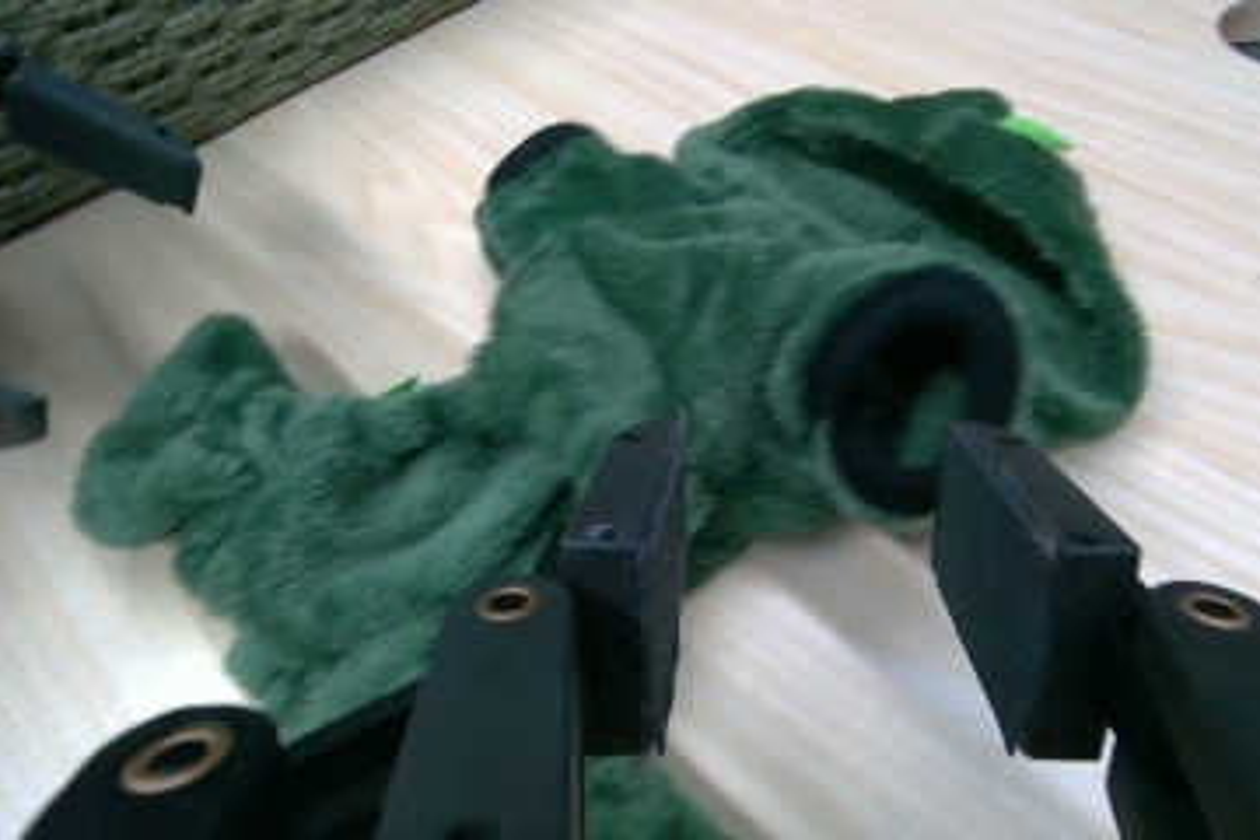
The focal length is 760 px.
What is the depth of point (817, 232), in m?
0.20
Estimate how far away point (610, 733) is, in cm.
7.7
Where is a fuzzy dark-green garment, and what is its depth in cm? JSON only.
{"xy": [827, 285], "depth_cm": 15.3}
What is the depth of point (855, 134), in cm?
22.0
